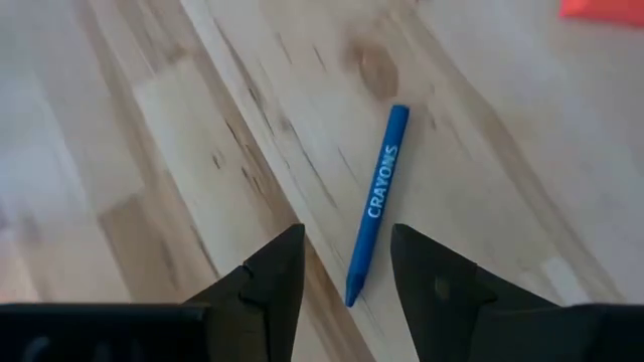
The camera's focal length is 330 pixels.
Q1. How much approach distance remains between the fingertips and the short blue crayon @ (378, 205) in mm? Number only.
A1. 31

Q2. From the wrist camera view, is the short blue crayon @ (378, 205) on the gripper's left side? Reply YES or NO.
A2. NO

